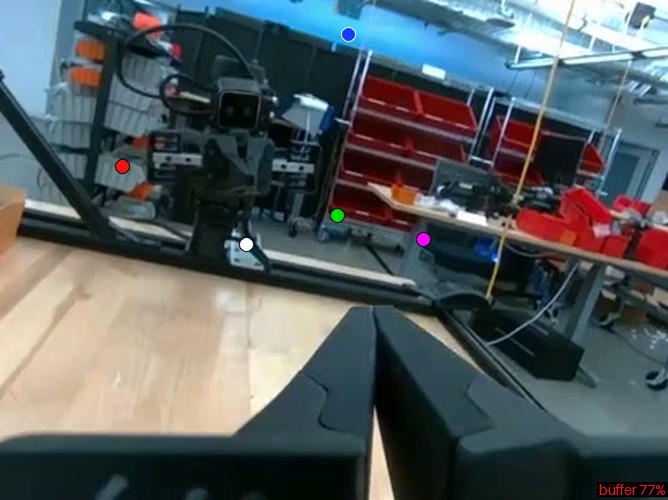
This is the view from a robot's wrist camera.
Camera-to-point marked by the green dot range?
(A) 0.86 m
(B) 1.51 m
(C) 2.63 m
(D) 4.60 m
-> (D) 4.60 m
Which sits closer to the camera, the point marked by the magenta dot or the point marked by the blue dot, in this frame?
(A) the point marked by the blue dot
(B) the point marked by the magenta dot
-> (B) the point marked by the magenta dot
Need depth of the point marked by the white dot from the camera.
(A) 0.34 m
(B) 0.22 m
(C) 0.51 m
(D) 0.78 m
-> (D) 0.78 m
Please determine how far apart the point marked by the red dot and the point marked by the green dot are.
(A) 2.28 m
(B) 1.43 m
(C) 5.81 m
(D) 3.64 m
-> (A) 2.28 m
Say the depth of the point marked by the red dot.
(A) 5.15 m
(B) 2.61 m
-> (B) 2.61 m
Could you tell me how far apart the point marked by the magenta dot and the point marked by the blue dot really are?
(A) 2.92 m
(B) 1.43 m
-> (A) 2.92 m
